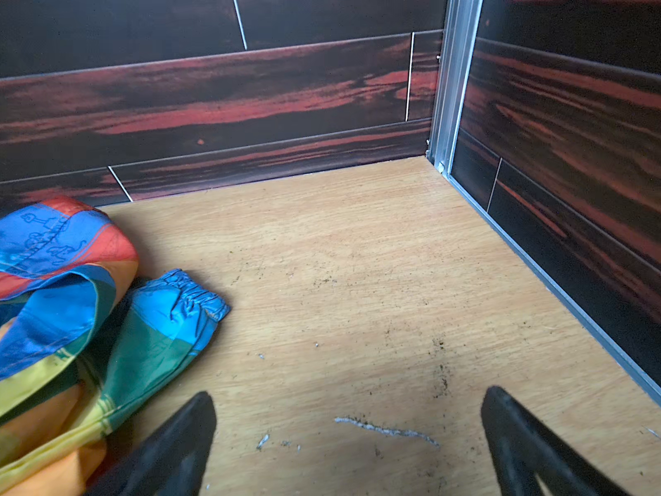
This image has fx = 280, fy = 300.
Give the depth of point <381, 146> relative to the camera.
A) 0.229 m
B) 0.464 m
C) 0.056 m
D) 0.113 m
B) 0.464 m

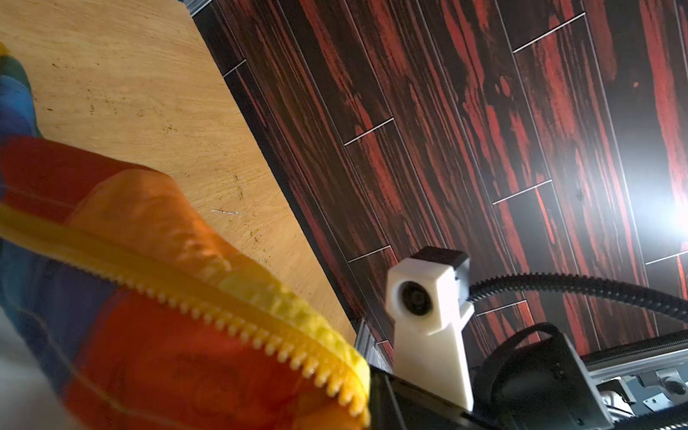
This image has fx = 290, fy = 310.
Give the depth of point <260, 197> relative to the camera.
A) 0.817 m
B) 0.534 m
B) 0.534 m

